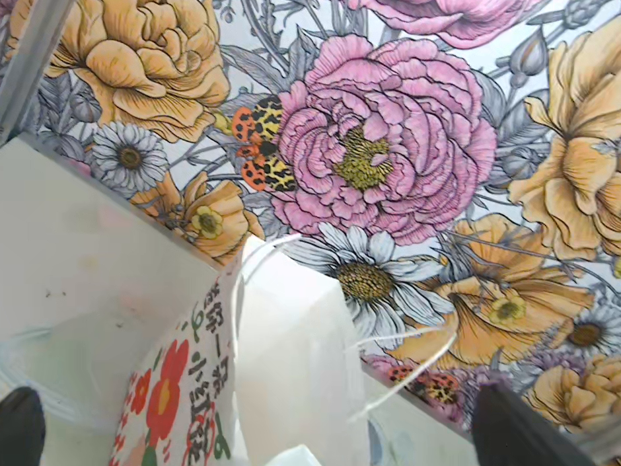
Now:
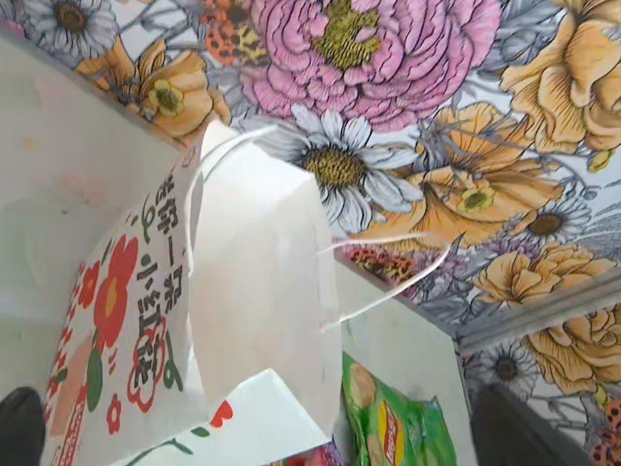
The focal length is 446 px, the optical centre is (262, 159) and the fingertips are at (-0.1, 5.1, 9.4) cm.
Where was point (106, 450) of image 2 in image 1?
out of view
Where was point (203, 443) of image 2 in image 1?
out of view
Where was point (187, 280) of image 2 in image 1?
[233, 365]
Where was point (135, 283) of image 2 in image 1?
[186, 378]
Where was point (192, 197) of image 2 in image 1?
[236, 296]
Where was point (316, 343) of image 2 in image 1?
[346, 432]
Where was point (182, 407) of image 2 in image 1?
out of view
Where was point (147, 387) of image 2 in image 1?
[199, 464]
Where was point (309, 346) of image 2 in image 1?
[340, 436]
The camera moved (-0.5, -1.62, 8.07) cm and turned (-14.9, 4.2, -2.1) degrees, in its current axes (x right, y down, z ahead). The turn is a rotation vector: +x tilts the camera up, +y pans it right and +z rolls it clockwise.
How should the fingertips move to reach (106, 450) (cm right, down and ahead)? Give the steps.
In image 1: out of view, so can't triangulate
Depth: about 28.3 cm
Right of the camera: about -9.9 cm
Down from the camera: about 17.3 cm
From the fingertips = (right, down, depth) - fingertips = (-9.9, 17.3, 28.3) - (-0.1, 5.1, 9.4) = (-9.8, 12.2, 18.9) cm
Between the fingers? no
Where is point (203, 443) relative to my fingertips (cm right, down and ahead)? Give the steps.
In image 1: out of view, so can't triangulate
Depth: about 30.8 cm
Right of the camera: about -4.0 cm
Down from the camera: about 18.3 cm
From the fingertips = (right, down, depth) - fingertips = (-4.0, 18.3, 30.8) - (-0.1, 5.1, 9.4) = (-3.9, 13.2, 21.4) cm
Between the fingers? no
